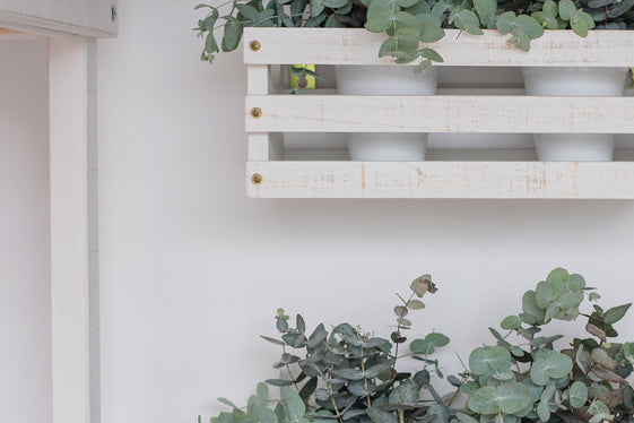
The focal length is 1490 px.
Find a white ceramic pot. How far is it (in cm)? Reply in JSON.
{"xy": [574, 88], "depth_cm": 150.8}
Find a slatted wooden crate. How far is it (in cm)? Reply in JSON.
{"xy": [468, 117], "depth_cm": 148.3}
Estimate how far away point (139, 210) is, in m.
1.65
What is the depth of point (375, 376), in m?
1.50
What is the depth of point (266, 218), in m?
1.65
